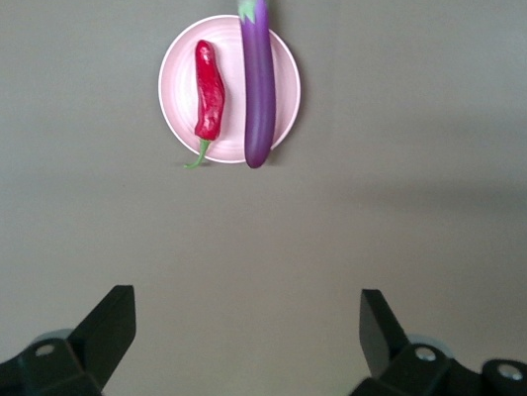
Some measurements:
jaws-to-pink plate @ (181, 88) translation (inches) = 4.7 left; 5.5 up; 15.6 forward
